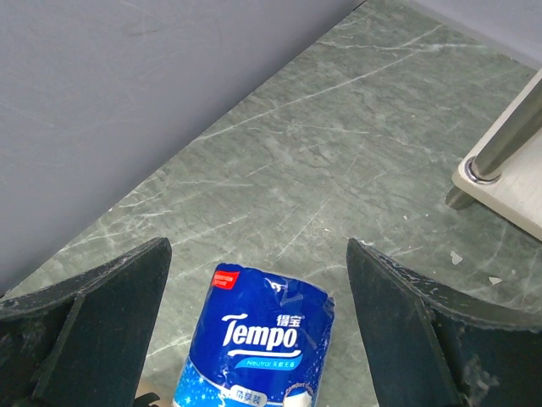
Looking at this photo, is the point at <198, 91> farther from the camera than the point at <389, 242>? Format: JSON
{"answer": true}
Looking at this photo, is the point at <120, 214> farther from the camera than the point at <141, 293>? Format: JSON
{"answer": true}
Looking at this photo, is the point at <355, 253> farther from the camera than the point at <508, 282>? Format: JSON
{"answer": false}
